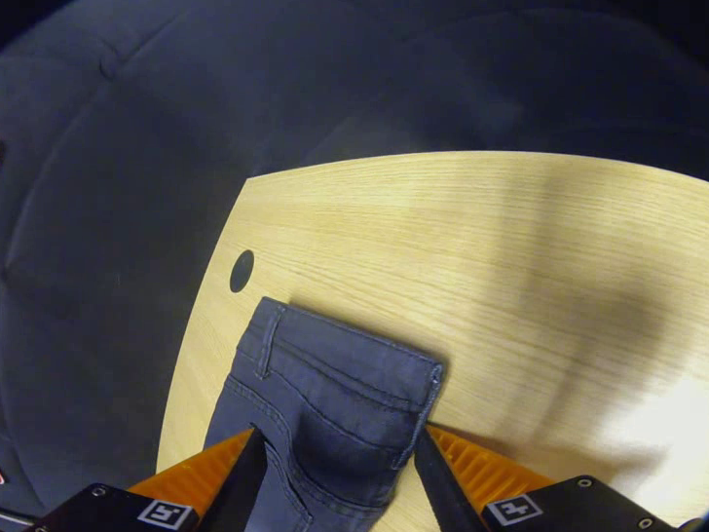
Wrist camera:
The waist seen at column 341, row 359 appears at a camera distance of 157 millimeters.
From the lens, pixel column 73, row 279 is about 275 millimeters away.
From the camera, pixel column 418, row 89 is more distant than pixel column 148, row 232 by 68 millimeters.
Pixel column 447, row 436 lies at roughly 112 millimeters from the camera.
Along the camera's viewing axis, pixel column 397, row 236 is 200 millimeters out.
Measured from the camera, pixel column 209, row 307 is 376 millimeters away.
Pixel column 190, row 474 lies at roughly 79 millimeters from the camera.
